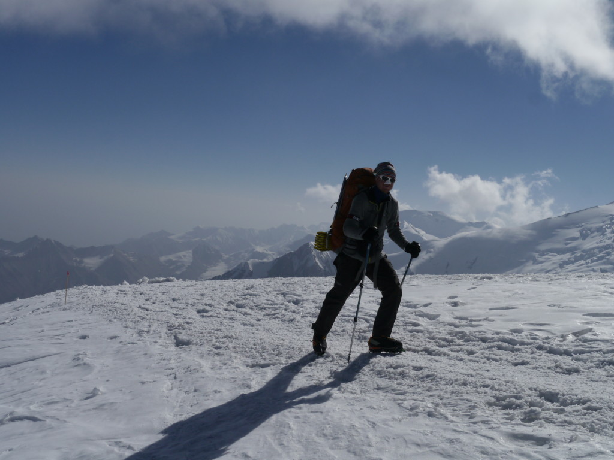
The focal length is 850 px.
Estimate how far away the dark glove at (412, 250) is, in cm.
745.0
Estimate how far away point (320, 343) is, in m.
7.410
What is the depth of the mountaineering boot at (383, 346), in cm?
755.0
